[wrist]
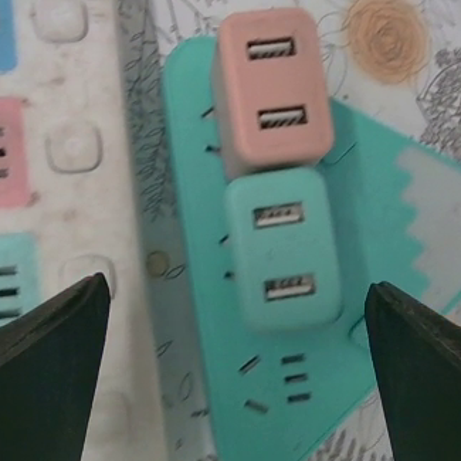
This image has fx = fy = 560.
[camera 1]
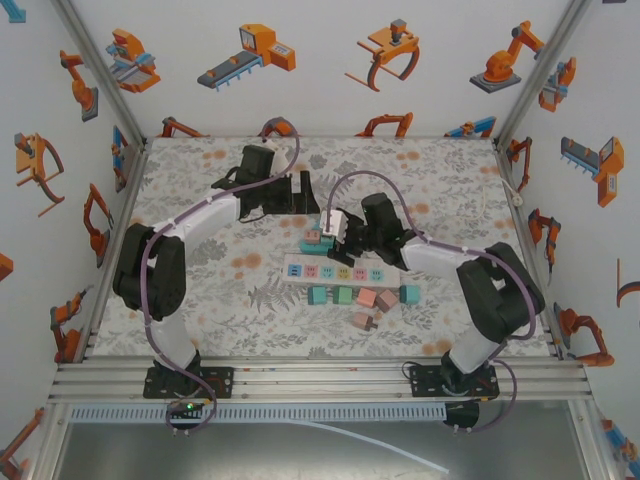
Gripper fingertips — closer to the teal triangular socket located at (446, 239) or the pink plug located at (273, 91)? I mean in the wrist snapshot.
The pink plug.

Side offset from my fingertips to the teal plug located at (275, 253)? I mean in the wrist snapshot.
Looks like 1.0 centimetres to the right.

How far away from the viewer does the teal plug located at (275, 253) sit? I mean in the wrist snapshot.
13.7 centimetres.

